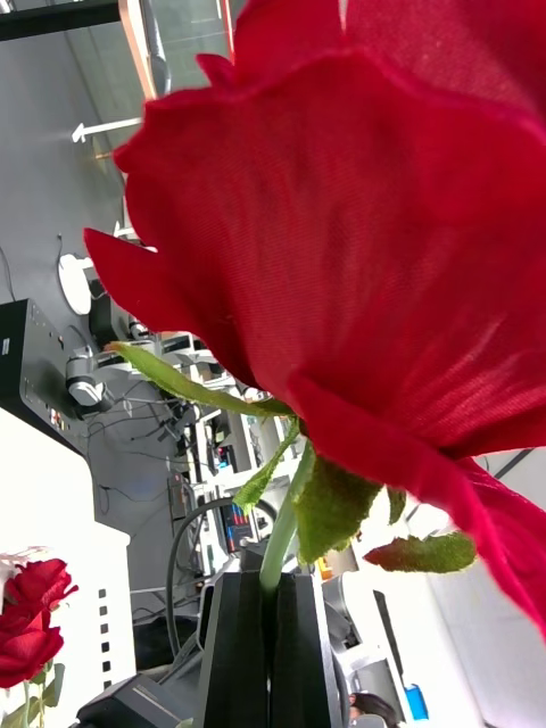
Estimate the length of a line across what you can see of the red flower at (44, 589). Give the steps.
True size ≈ 6.7 cm
Edges: (25, 564), (56, 604)
Size in the image = sqrt((56 - 25)^2 + (604 - 564)^2) = 51 px
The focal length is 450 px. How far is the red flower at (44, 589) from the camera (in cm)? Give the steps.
Distance from the camera = focal length * true size / size in the image = 450 * 6.7 / 51 = 59.1 cm
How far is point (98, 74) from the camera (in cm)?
506.9
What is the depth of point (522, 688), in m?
3.78
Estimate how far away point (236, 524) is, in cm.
301.4
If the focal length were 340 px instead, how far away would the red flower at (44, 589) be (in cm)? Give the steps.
Distance from the camera = focal length * true size / size in the image = 340 * 6.7 / 51 = 44.7 cm
